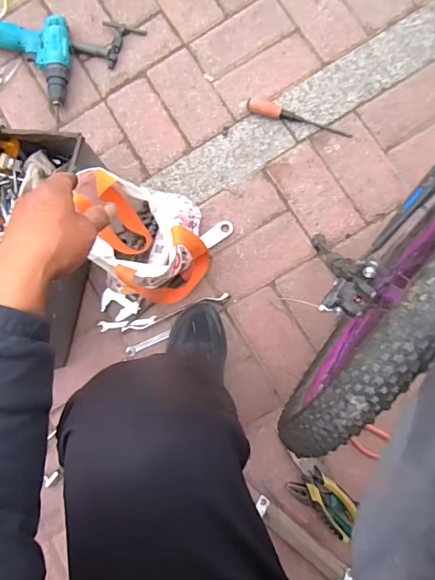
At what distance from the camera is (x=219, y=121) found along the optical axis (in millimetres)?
844

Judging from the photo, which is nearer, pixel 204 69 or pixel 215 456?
pixel 215 456

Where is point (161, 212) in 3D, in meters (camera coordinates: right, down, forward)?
(-0.097, -0.131, 0.721)

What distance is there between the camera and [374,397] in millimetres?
384

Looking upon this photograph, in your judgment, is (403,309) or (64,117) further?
(64,117)

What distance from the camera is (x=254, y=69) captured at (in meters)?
0.85

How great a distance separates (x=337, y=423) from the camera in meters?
0.41

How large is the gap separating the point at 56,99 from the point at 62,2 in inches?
9.14

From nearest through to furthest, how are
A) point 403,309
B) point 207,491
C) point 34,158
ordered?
point 207,491, point 403,309, point 34,158

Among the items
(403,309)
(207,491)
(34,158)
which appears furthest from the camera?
(34,158)

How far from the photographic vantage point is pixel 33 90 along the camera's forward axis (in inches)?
34.47

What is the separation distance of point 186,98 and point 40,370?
67.6 centimetres

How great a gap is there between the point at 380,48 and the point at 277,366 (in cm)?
62.4

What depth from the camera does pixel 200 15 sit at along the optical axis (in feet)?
2.81

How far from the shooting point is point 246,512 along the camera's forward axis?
14.49 inches

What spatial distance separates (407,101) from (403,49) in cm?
10.2

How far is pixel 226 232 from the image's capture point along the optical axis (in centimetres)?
82.0

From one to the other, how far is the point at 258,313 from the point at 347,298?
308 millimetres

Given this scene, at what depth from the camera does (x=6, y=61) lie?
34.38 inches

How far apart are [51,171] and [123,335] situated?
33.3 centimetres

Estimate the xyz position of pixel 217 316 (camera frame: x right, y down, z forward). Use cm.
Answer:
(-0.4, 4.8, 77.5)

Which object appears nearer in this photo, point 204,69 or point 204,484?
point 204,484

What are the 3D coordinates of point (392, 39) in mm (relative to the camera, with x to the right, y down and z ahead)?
(321, -468, 845)
